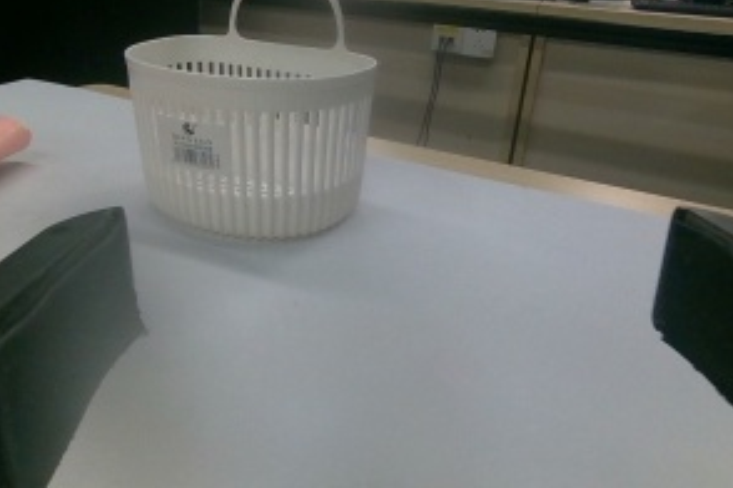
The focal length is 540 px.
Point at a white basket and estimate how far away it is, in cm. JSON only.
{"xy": [250, 108], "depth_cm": 28.8}
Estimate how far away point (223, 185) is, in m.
0.310
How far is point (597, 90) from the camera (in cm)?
139.3
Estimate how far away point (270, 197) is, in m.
0.312
